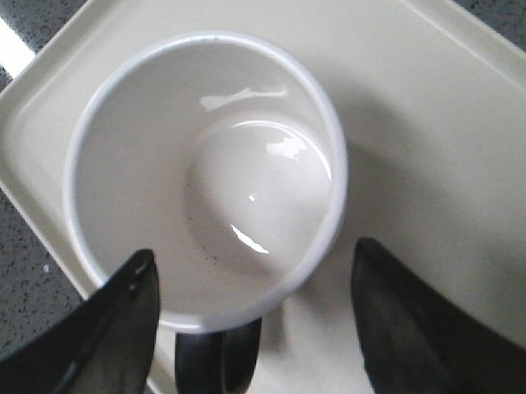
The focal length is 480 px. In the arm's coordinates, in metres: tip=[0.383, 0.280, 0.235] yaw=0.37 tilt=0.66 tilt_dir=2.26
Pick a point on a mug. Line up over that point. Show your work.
Mug: at (208, 151)
Going straight down, the gripper lands at: (283, 279)
Offset right in the picture ≈ -0.045 m
Offset up in the picture ≈ 0.057 m
Picture right, in the arm's axes = (cos(yaw), sin(yaw)) = (cos(0.37), sin(0.37)) = (0.932, 0.362)
Picture up, in the arm's axes = (-sin(yaw), cos(yaw)) = (-0.362, 0.932)
Move = offset right * picture right + offset up * picture up = -0.045 * (0.932, 0.362) + 0.057 * (-0.362, 0.932) = (-0.063, 0.037) m
Goal = tip + move = (0.383, 0.280) + (-0.063, 0.037) = (0.320, 0.317) m
Length of the move = sqrt((-0.063)^2 + 0.037^2) = 0.073 m
Lined up before moving (within 0.02 m)? 0.073 >= 0.02, so no
